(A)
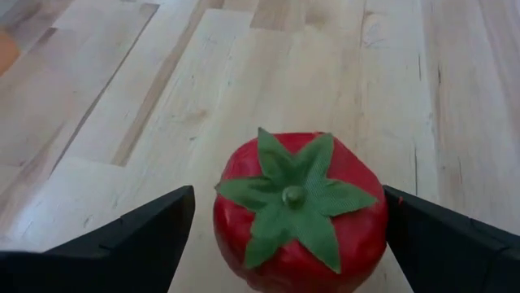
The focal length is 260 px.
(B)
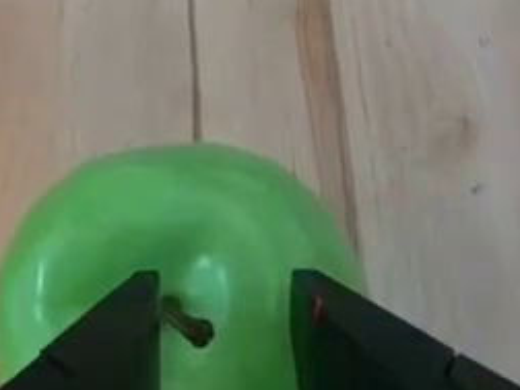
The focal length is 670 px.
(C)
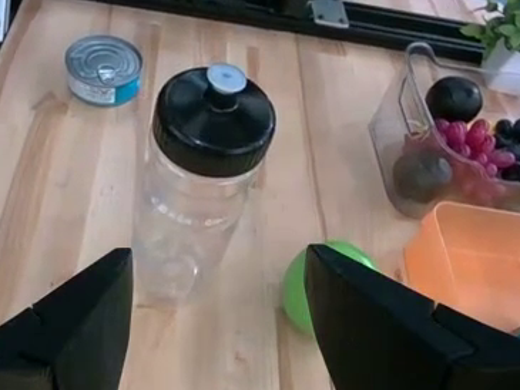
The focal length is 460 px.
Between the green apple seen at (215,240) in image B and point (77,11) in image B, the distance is 12.9 cm.
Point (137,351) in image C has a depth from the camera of 36.2 cm.
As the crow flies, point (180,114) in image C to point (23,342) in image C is 19.0 cm.
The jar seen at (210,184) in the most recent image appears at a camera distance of 25.5 cm.
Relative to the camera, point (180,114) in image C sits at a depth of 23.8 cm.
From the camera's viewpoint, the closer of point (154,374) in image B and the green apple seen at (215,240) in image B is point (154,374) in image B.
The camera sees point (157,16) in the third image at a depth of 61.6 cm.
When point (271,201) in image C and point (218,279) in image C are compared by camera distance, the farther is point (271,201) in image C.
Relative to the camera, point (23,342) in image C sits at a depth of 5.9 cm.
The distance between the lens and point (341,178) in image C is 53.2 cm.
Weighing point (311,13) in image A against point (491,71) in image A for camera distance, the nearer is point (491,71) in image A.
